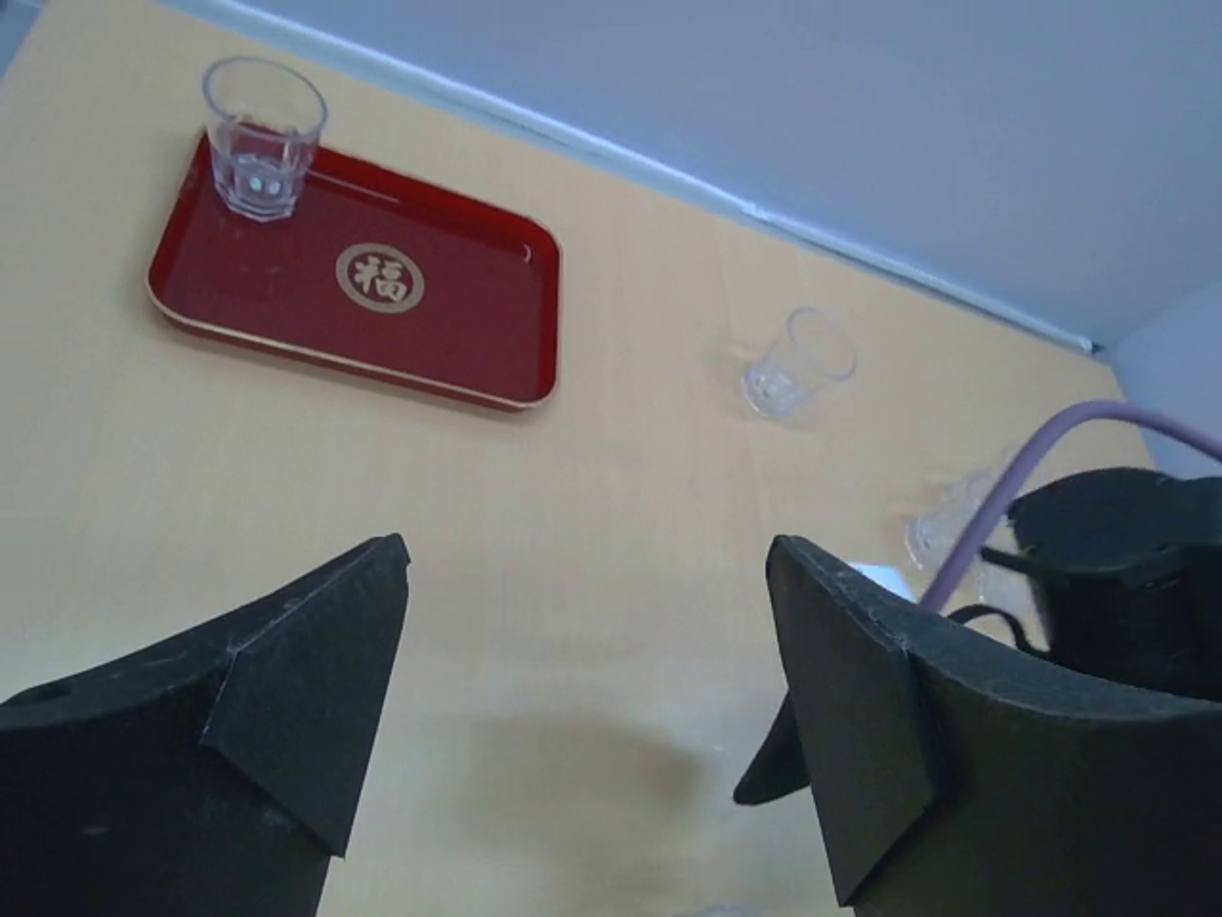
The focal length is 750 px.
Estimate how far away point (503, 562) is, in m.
0.43
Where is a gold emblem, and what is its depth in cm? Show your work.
Location: (379, 277)
Opposite edges: (341, 258), (421, 298)
Size in the image = sqrt((421 - 341)^2 + (298 - 258)^2) = 89 px
Physical size: about 5.5 cm
Distance = focal length * physical size / size in the image = 750 * 5.5 / 89 = 46.3 cm
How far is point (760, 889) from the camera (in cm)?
41.2
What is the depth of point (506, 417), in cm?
48.0
